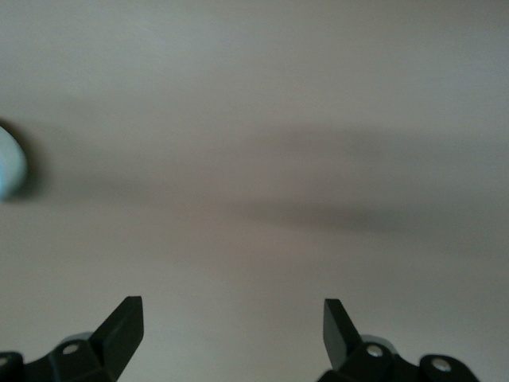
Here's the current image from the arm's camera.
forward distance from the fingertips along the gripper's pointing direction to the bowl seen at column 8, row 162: 23.1 centimeters
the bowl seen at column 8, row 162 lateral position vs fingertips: Left 29.8 centimeters
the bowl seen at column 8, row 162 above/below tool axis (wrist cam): Up 7.1 centimeters
